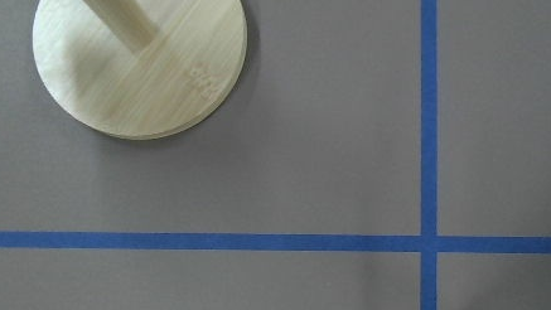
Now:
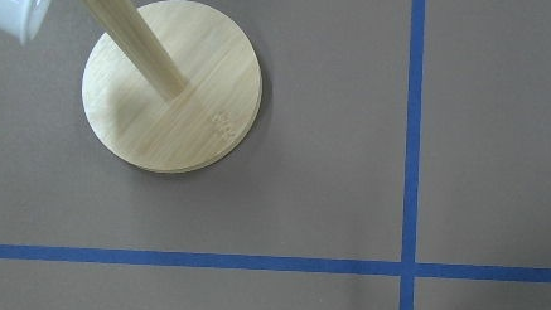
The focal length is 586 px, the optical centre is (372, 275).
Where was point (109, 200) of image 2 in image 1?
[73, 175]
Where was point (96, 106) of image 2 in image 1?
[50, 62]
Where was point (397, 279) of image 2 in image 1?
[417, 255]
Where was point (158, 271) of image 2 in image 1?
[135, 256]
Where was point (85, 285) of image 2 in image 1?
[50, 276]
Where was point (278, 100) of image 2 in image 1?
[267, 48]
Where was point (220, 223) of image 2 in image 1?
[205, 197]
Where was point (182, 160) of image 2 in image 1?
[156, 124]
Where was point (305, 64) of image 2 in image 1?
[298, 4]
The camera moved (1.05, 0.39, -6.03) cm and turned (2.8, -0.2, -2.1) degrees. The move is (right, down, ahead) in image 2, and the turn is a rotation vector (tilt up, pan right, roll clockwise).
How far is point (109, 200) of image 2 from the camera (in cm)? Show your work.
Same point in image 1: (73, 175)
Lens distortion: small
Corrected for the turn = (73, 175) rotated by (-2.8, 0.2, 2.1) degrees = (81, 194)
Shift in x = 81 − 109 = -28 px
Pixels from centre = 81 − 372 = -291 px
Depth = (focal length × move right − pixels from centre × move ahead) ÷ shift = (586 × 1.05 − (-291) × (-6.03)) ÷ (-28) = (615.3 − 1754.73) ÷ (-28) = -1139.43 ÷ (-28) = 40.7 cm
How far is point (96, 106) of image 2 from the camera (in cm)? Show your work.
Same point in image 1: (50, 62)
Lens distortion: small
Corrected for the turn = (50, 62) rotated by (-2.8, 0.2, 2.1) degrees = (65, 83)
Shift in x = 65 − 96 = -31 px
Pixels from centre = 65 − 372 = -307 px
Depth = (focal length × move right − pixels from centre × move ahead) ÷ shift = (586 × 1.05 − (-307) × (-6.03)) ÷ (-31) = (615.3 − 1851.21) ÷ (-31) = -1235.91 ÷ (-31) = 39.9 cm
